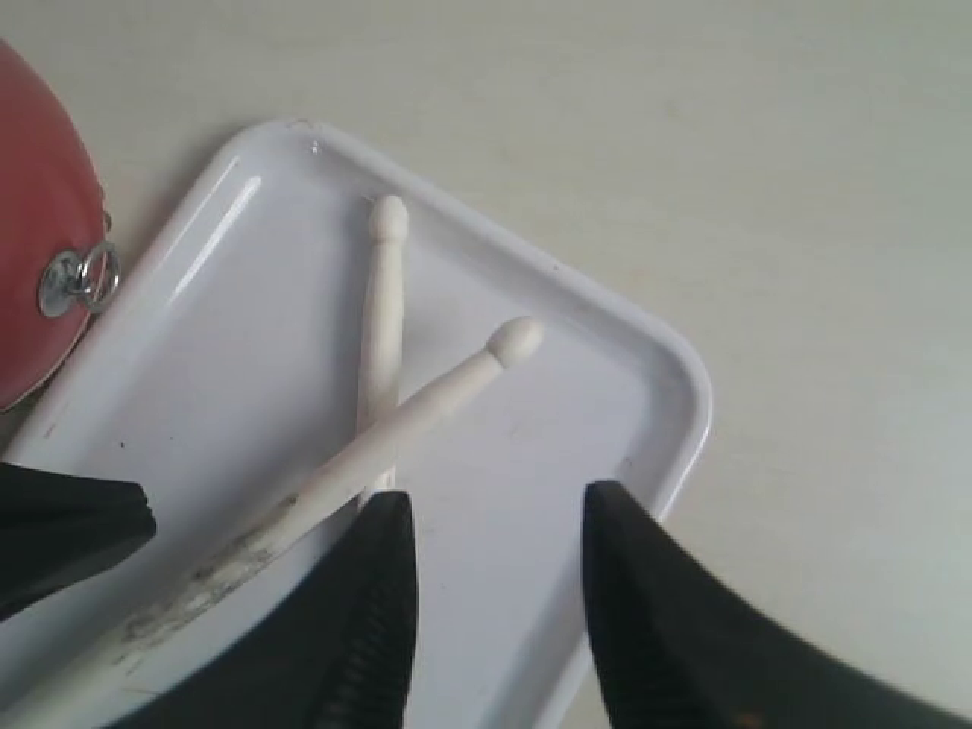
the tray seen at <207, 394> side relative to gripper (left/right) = left
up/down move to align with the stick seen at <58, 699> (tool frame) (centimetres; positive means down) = 12.3
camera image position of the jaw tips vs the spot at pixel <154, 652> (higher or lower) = higher
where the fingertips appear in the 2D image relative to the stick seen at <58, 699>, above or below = above
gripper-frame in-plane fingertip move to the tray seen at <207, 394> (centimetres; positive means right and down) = -9.6, 3.9
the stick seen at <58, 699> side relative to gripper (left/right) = left
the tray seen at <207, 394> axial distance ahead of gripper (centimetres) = 13.7
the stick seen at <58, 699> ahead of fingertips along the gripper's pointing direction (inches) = 3.4
